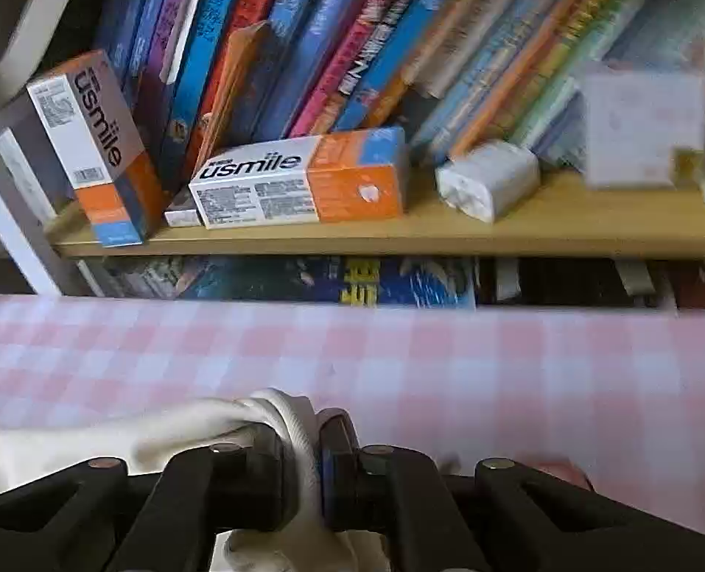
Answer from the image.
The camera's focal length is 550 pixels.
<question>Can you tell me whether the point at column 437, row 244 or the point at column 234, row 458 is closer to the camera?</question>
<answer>point at column 234, row 458</answer>
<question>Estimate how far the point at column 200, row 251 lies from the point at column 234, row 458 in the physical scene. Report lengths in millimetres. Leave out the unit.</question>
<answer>315</answer>
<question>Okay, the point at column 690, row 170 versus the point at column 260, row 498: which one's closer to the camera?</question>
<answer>point at column 260, row 498</answer>
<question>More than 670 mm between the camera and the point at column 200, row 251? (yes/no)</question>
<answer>no</answer>
